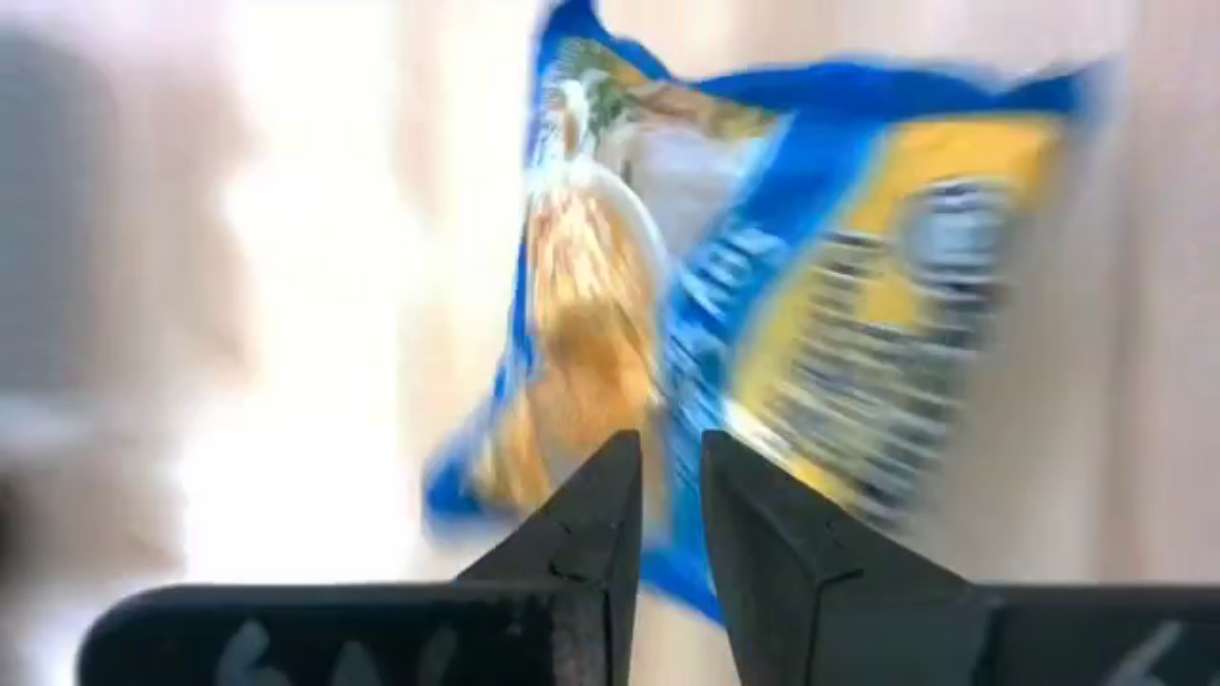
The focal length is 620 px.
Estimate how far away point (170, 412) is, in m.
0.227
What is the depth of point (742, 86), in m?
0.143
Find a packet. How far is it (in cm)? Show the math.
Position in the image: (776, 210)
Edges: (520, 249), (969, 363)
Size in the image = √((969 − 520)² + (363 − 249)²) = 463 px
Real size ≈ 11.0 cm
Distance = focal length × real size / size in the image = 620 × 11.0 / 463 = 14.7 cm
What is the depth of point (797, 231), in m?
0.135
